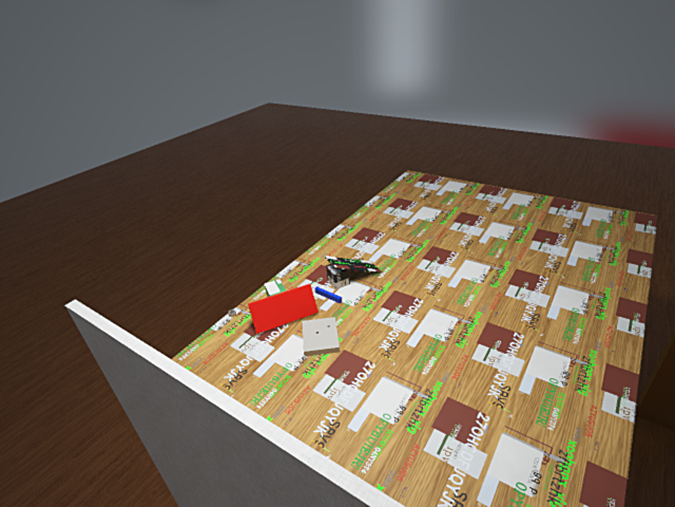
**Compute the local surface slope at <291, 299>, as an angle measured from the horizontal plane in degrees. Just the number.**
62

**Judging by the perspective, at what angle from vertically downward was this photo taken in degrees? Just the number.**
56

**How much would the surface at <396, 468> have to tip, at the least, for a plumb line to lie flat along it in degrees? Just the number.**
90

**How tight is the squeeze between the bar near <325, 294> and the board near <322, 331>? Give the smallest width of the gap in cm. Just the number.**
7

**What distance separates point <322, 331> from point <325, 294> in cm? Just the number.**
15

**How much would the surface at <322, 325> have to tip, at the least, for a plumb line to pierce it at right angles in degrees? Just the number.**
0

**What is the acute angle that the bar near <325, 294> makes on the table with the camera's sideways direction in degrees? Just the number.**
37

